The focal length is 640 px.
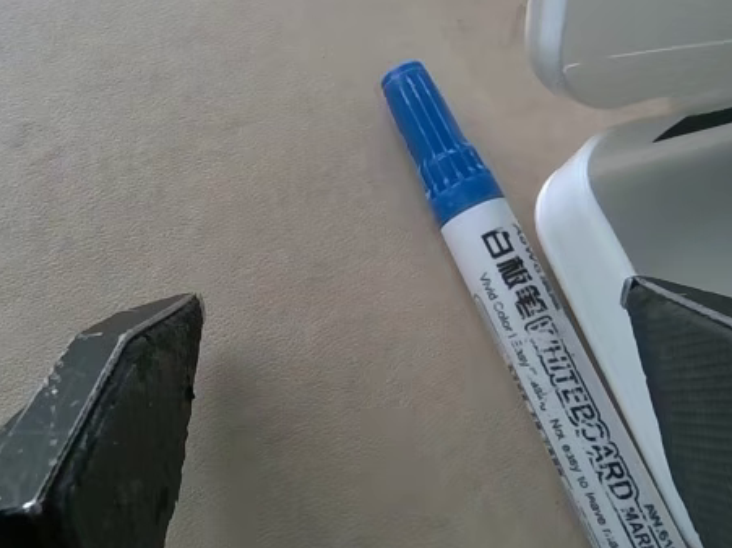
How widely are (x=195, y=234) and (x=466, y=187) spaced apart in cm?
4.9

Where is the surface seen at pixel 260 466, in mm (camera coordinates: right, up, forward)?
(-16, -29, 98)

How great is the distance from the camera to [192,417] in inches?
3.91

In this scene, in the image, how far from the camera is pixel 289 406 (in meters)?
0.103

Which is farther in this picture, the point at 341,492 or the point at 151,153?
the point at 151,153

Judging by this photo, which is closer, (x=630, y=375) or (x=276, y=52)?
(x=630, y=375)

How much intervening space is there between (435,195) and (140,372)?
6.6 centimetres

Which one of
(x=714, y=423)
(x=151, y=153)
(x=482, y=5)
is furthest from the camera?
(x=482, y=5)

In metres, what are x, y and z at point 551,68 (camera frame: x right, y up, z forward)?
(0.033, 0.037, 0.115)

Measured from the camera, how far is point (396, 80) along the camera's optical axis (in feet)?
0.425

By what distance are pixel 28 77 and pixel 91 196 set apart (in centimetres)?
3.0

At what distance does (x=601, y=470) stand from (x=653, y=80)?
0.221 feet

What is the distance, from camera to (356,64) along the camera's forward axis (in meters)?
0.136

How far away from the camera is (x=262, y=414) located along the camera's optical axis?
10.1 cm

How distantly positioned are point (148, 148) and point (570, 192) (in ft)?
0.258

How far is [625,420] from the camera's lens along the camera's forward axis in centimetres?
11.0

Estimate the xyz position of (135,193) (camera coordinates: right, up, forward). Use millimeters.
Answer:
(-42, 15, 116)

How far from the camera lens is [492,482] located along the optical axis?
10.4 centimetres

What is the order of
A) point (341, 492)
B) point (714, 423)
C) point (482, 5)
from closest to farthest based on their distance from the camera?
point (714, 423) → point (341, 492) → point (482, 5)

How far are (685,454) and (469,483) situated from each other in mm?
34

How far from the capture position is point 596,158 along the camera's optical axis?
12.1cm

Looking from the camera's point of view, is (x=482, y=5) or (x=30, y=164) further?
(x=482, y=5)

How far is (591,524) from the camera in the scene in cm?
10.1
